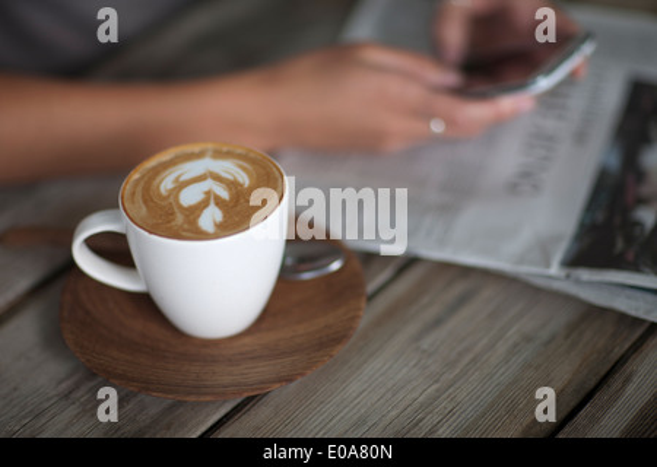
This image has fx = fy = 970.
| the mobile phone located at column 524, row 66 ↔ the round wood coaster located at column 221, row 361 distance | 33.4 cm. |
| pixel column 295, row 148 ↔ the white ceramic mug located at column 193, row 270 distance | 20.0 cm. |
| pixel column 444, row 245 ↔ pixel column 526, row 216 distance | 5.6 cm. |
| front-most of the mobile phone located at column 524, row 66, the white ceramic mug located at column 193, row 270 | The white ceramic mug. |
